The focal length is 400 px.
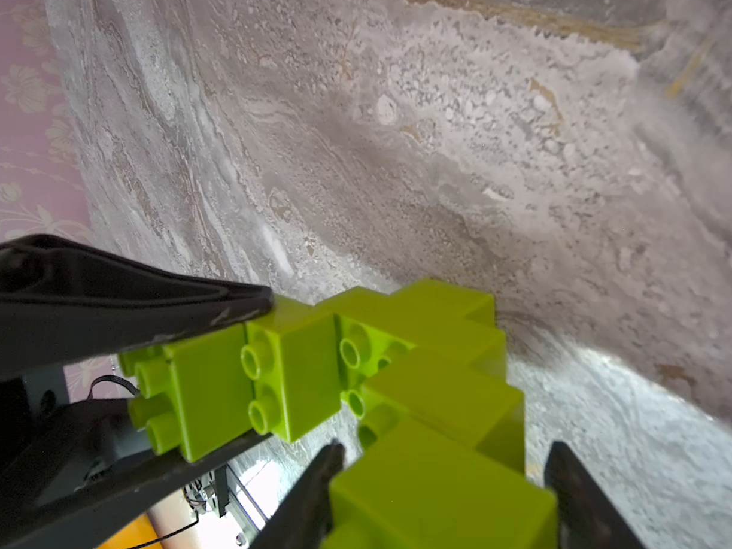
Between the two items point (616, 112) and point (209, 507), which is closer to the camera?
point (616, 112)

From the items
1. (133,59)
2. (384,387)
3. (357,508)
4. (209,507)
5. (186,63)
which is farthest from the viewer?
(209,507)

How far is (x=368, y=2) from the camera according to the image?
13.8cm

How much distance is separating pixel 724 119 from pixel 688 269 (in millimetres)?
33

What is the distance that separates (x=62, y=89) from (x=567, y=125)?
60.2cm

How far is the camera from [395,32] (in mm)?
133

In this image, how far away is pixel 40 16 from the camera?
52.0 cm

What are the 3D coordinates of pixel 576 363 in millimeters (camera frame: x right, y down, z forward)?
(64, 25, 115)

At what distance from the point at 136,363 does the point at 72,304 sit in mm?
21

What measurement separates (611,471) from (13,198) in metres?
0.702

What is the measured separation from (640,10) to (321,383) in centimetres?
12.5

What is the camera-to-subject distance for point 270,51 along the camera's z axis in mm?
192

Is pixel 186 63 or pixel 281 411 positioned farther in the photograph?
pixel 186 63

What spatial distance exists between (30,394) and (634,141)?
0.626 ft

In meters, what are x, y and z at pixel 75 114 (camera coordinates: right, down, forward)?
(-0.322, -0.172, 0.512)

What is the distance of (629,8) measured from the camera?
0.261 feet

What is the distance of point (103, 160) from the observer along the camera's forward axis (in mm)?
469

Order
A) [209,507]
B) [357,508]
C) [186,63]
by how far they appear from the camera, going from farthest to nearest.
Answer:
[209,507]
[186,63]
[357,508]

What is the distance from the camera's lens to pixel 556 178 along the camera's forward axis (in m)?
0.104

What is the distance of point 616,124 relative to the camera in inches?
3.47

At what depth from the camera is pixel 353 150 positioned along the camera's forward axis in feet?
0.544

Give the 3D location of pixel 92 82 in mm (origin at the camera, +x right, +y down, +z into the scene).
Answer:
(-256, -173, 426)

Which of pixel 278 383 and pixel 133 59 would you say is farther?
pixel 133 59
